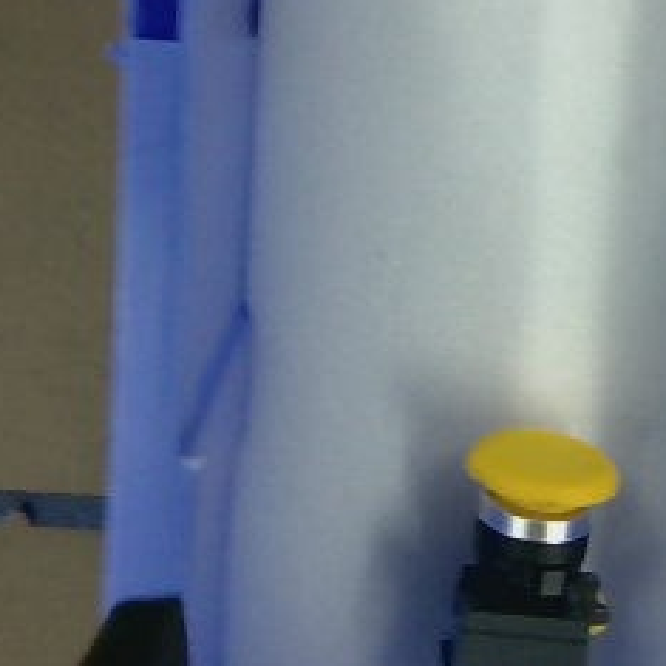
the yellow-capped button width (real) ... 3.8 cm
